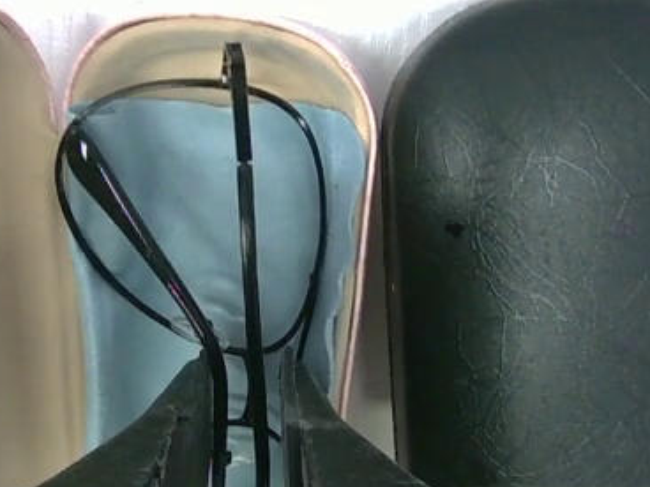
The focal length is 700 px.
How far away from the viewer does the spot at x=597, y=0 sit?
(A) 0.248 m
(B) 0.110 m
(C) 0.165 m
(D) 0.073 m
(B)
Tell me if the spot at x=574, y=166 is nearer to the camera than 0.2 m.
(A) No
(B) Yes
(B)
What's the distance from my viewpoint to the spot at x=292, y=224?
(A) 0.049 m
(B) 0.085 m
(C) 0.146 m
(C)
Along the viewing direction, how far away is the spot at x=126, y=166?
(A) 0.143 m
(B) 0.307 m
(A)
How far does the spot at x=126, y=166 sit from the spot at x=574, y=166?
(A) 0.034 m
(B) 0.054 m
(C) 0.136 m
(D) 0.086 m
(D)
